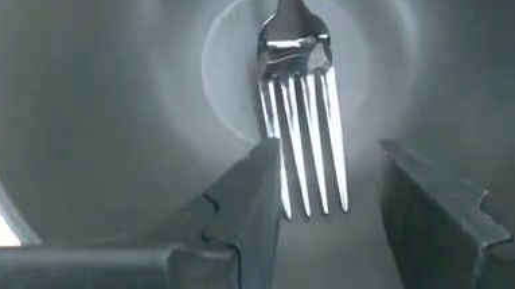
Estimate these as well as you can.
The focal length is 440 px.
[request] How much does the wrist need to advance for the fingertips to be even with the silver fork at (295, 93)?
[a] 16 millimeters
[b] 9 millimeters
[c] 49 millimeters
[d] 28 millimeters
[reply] [c]
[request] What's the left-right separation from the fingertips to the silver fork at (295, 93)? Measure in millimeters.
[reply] 8 millimeters to the left.
